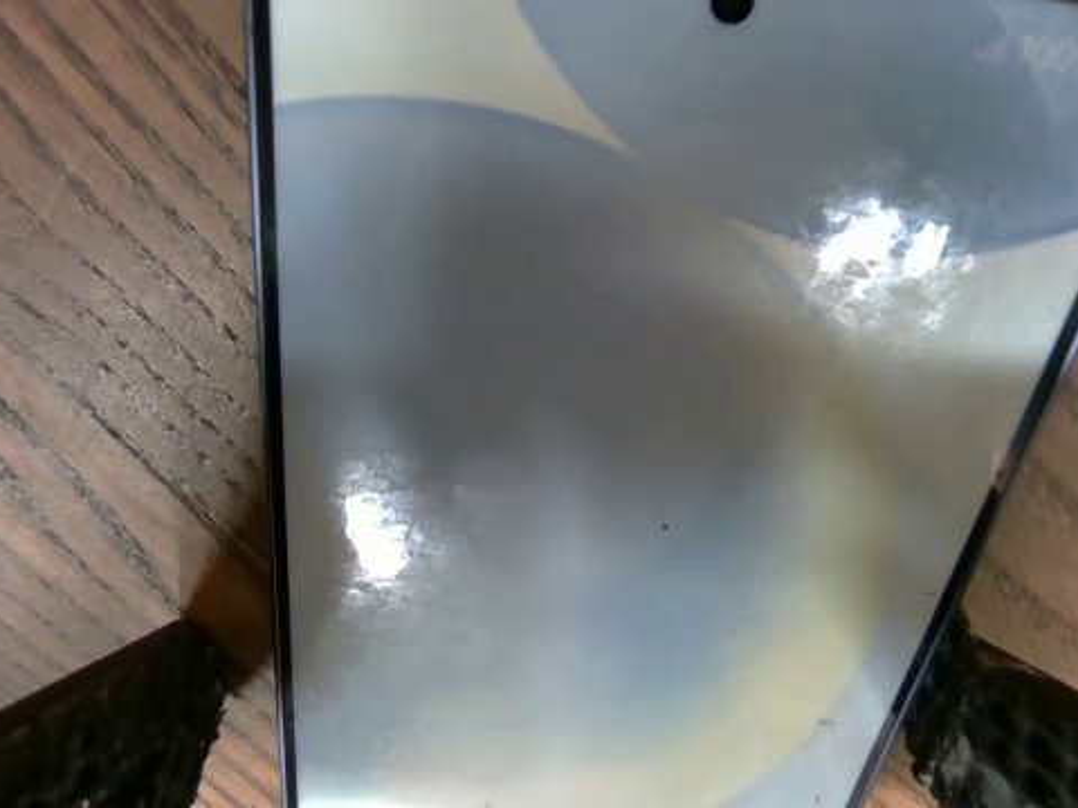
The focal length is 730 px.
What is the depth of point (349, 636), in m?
0.094
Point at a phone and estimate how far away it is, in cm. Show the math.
Position in the image: (692, 243)
Edge pixels: (266, 404), (1045, 404)
Size in pixels = 1045 − 266 = 779 px
Real size ≈ 8.5 cm
Depth = focal length × real size ÷ size in pixels = 730 × 8.5 ÷ 779 = 8.0 cm
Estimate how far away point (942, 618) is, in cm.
9.1
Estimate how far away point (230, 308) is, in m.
0.076
